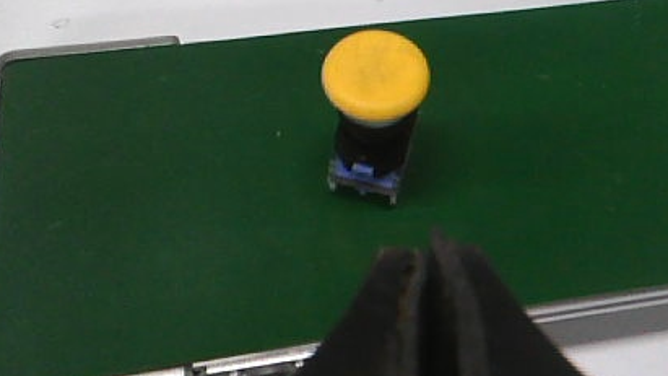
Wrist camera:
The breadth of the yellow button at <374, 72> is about 0.037 m.
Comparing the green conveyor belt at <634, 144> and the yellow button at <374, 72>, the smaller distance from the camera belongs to the yellow button.
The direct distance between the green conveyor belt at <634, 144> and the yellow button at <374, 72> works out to 0.141 m.
